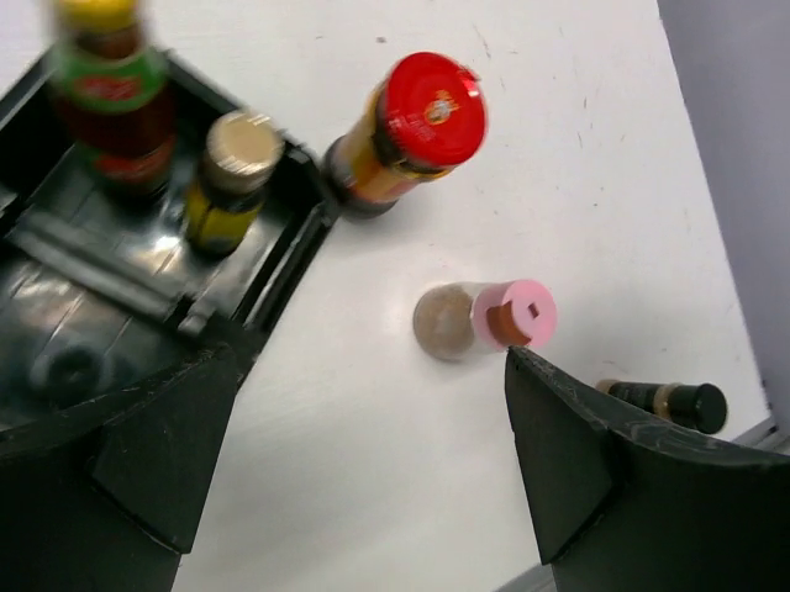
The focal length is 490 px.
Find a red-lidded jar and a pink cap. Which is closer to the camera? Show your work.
Red-lidded jar: at (421, 126), depth ≈ 26.2 cm
Pink cap: at (514, 313), depth ≈ 31.1 cm
Compare the depths: 26.2 < 31.1
Closer: red-lidded jar
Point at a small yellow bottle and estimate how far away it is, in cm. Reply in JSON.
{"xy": [242, 154], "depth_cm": 20.2}
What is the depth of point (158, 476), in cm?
10.0
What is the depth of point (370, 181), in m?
0.321
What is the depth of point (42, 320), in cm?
29.4
